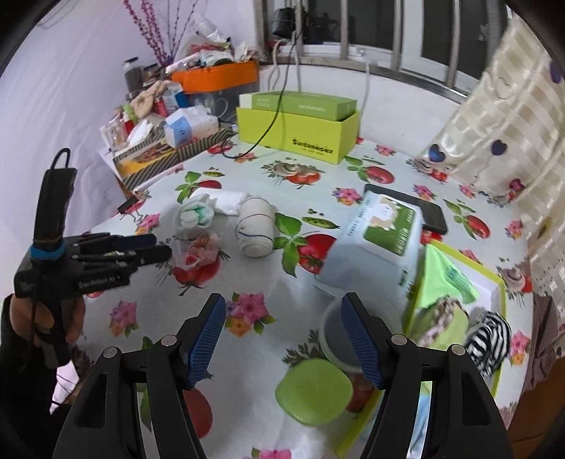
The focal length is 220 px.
### Pick the farther one: the green cloth at (442,279) or the green lid.
the green cloth

### Tell me how wide the white roll at (256,225) is. In inches, please.
approximately 1.8 inches

### The white roll at (256,225) from the green lid at (314,392), distance in inches?
approximately 7.4 inches

### Out of the wipes pack at (373,258) and the white roll at (256,225), which one is the farther away?
the white roll

